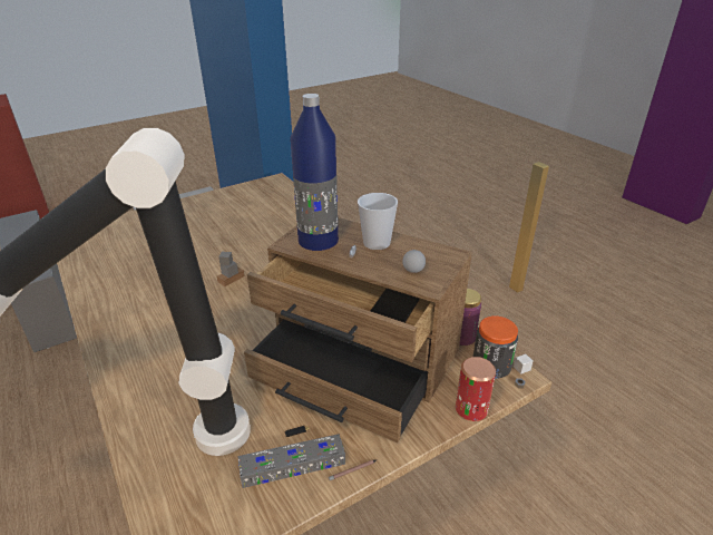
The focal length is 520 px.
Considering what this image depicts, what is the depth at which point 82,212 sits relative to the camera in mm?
722

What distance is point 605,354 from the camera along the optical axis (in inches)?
85.74

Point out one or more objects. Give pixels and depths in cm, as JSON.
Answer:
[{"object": "jar", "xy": [497, 343], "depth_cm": 111.1}, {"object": "cup", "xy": [377, 221], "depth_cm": 105.7}, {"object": "bottle", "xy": [314, 177], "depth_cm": 101.1}, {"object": "can", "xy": [475, 388], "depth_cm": 101.5}]

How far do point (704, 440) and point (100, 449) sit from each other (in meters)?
2.07

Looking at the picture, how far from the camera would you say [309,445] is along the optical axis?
979 millimetres

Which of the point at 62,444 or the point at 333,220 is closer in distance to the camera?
the point at 333,220

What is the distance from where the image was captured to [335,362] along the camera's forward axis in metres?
1.19

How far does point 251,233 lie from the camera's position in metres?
1.71

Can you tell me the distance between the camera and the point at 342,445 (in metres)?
0.98

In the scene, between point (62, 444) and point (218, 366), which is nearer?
point (218, 366)

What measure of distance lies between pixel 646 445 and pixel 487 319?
107.3cm

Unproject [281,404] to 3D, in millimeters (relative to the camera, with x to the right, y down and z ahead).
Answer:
(-160, 290, 1107)

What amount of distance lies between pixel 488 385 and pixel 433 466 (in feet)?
2.77

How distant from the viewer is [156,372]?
1.18 metres

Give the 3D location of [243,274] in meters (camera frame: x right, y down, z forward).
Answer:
(-0.326, 0.021, 1.497)

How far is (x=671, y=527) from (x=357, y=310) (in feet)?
4.28

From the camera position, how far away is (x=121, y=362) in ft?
3.97

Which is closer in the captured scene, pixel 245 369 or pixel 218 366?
pixel 218 366
